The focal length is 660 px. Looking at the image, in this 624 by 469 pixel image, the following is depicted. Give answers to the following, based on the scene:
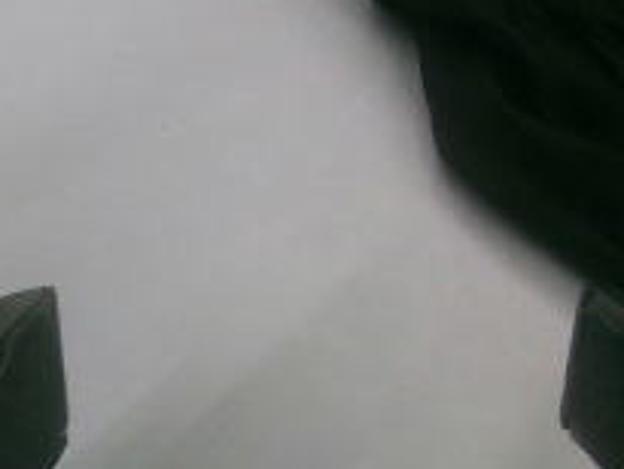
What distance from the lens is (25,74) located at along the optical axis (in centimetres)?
17.3

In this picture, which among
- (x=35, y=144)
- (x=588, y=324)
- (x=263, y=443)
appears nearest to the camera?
(x=588, y=324)

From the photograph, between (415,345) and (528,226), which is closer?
(415,345)

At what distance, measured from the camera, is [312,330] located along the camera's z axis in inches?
5.79

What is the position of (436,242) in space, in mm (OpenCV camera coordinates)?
(30, 2, 167)

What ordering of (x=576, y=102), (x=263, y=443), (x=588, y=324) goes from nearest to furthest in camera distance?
(x=588, y=324) < (x=263, y=443) < (x=576, y=102)

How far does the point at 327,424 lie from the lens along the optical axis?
0.14m

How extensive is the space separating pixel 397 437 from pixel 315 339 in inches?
1.06

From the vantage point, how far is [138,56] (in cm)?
18.6

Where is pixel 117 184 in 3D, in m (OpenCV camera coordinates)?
(-0.048, -0.012, 0.159)

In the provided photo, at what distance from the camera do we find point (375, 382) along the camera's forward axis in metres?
0.14

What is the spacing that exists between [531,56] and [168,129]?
117 mm

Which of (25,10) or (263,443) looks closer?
(263,443)

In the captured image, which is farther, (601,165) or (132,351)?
(601,165)

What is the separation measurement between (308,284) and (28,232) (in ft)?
0.21

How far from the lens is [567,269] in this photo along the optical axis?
0.18 meters

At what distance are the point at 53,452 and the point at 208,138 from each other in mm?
104

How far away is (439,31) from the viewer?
21.2 centimetres

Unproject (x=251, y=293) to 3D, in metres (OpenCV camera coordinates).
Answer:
(-0.014, 0.014, 0.149)

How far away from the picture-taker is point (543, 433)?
0.14m

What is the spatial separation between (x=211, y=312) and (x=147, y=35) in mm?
91

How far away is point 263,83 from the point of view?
0.620ft

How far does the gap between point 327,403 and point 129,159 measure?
78mm
